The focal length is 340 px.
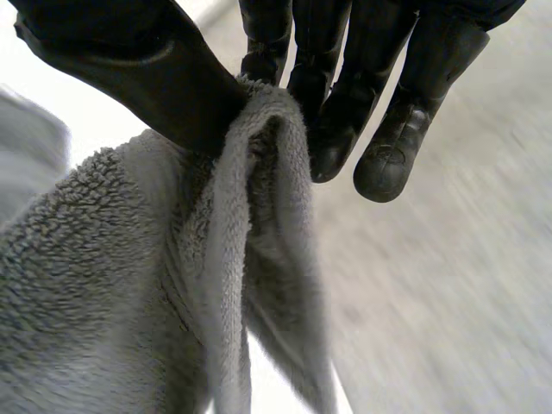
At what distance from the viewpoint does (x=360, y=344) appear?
0.576 meters

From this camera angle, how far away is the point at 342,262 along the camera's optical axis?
2.010 ft

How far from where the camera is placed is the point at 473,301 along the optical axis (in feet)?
1.667

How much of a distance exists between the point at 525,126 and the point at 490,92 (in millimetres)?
76

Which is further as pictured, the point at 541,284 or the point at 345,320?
the point at 345,320

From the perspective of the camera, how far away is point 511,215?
50.1cm

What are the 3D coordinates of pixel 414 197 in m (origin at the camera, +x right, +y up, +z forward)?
(0.238, 0.010, 0.570)

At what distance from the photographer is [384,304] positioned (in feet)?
1.862

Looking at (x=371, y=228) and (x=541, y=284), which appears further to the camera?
(x=371, y=228)

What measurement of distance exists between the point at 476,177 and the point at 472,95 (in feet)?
0.450

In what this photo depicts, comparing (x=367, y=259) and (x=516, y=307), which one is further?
(x=367, y=259)

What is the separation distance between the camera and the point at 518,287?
0.484 m

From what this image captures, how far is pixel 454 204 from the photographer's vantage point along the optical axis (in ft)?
1.770

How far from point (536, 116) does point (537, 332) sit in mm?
314

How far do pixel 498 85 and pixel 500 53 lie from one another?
0.056m

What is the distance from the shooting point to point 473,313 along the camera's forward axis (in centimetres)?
50.6

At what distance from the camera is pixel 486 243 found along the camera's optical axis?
0.511m

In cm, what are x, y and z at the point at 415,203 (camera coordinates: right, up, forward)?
(23.9, 0.0, 56.9)

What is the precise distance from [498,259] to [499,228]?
4.5cm

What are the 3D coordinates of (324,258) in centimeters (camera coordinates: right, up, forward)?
(9.6, -10.0, 63.0)
